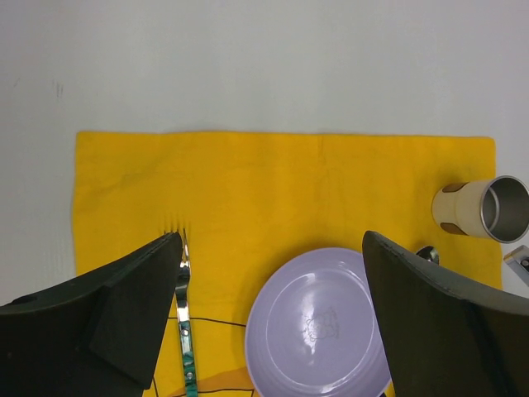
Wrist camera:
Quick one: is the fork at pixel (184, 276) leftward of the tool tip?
Yes
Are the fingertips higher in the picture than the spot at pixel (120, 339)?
Yes
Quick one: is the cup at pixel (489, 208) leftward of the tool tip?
No
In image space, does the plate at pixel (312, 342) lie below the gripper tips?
Yes
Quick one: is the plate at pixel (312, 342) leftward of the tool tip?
No
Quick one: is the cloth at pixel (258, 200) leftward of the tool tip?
Yes
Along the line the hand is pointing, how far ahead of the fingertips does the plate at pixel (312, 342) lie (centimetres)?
About 3.5 centimetres
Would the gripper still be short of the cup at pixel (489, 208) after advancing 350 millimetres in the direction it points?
No
